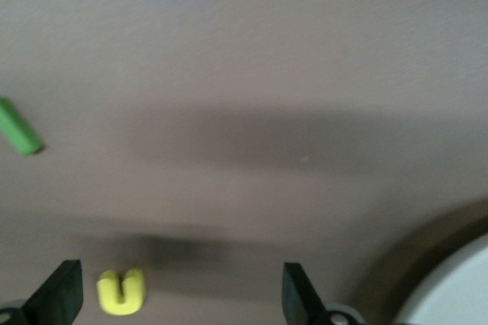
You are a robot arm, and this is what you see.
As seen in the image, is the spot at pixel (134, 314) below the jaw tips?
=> Yes.
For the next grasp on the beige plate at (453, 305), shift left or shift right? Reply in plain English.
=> Relative to my fingers, the beige plate at (453, 305) is on my right.
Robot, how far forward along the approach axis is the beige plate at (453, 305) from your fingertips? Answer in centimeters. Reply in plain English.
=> Depth-wise, along the approach, the beige plate at (453, 305) lies in front of the fingers by 1.9 cm.
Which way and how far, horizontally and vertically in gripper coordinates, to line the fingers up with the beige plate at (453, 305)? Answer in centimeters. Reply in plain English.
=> In the tool frame, pointing the fingers straight at the beige plate at (453, 305) calls for a shift of 14.7 cm to the right and 3.1 cm down.
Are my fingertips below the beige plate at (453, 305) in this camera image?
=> No.
